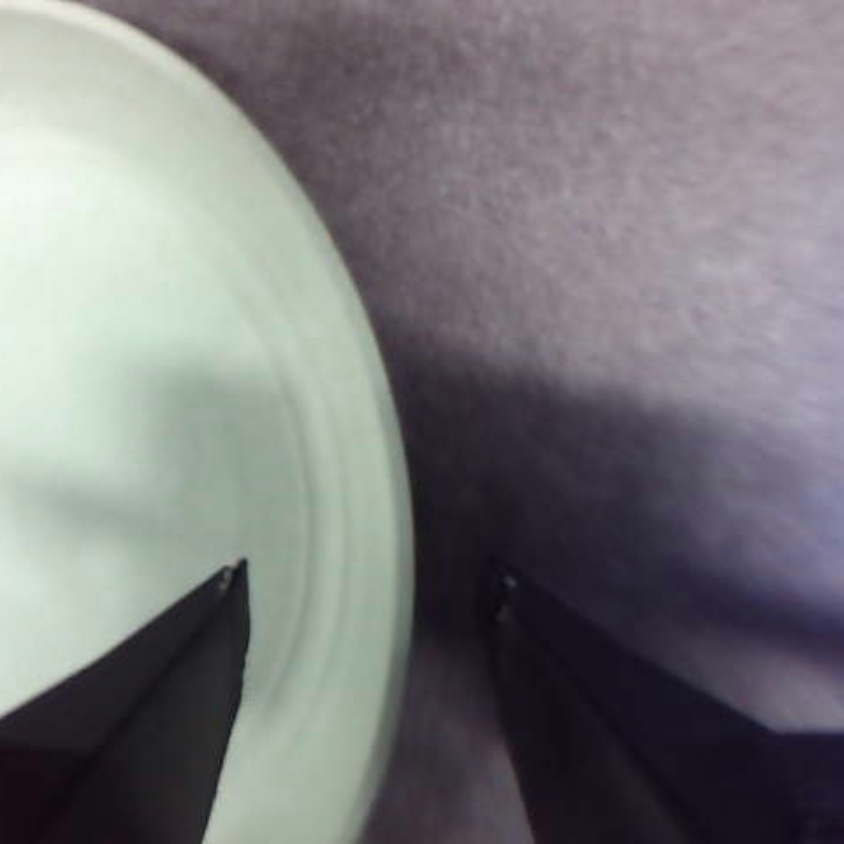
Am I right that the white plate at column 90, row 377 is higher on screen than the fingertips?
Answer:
yes
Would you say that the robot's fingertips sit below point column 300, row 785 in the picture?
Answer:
no
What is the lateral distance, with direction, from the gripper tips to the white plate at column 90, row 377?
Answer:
5.4 centimetres left
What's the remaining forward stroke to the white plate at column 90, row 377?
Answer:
3.4 centimetres
